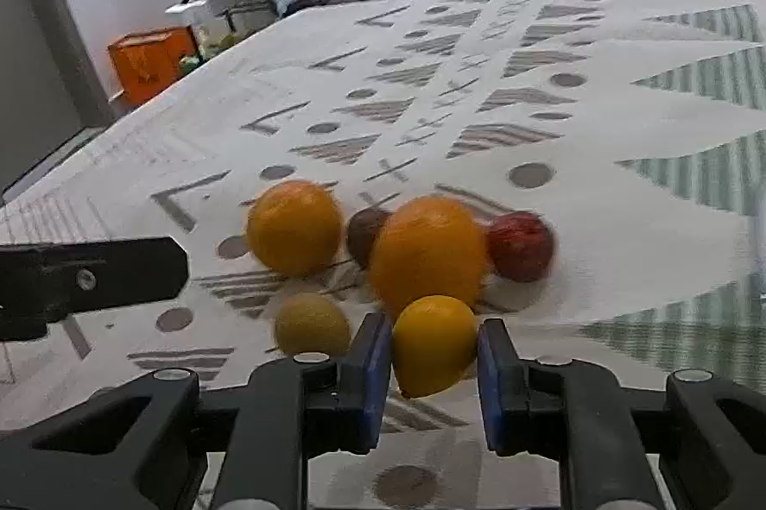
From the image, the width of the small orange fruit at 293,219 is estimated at 1.5 inches.
